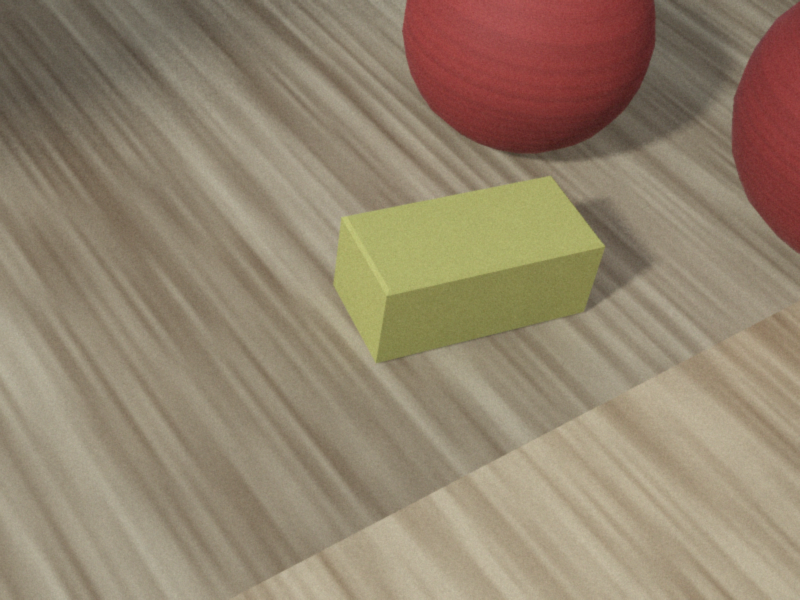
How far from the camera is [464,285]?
26.6cm

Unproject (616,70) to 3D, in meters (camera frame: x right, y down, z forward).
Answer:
(0.054, -0.057, 0.301)

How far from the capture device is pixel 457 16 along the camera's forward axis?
296 millimetres

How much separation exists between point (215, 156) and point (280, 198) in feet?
0.075

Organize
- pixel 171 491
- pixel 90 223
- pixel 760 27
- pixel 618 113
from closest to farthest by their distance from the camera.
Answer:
pixel 171 491, pixel 90 223, pixel 618 113, pixel 760 27

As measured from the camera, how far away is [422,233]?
0.891ft

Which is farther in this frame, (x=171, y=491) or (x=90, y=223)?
(x=90, y=223)

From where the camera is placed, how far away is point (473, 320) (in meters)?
0.277

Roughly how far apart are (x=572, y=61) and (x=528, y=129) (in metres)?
0.022

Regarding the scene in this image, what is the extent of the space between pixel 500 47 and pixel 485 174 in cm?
4.3

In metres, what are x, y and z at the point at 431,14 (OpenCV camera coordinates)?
(0.008, -0.071, 0.302)

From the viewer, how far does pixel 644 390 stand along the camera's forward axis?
0.276m

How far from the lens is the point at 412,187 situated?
319 mm

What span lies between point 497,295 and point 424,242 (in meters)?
0.021

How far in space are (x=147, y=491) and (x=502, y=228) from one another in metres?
0.098

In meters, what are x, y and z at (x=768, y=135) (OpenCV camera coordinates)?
(0.086, -0.038, 0.284)

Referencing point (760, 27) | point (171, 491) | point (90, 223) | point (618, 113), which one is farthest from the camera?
point (760, 27)

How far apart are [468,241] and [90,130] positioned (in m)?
0.112

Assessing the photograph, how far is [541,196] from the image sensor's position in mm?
286

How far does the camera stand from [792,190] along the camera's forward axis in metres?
0.282

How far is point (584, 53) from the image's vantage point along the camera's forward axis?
29.4 cm

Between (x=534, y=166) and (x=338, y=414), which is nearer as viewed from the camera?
(x=338, y=414)
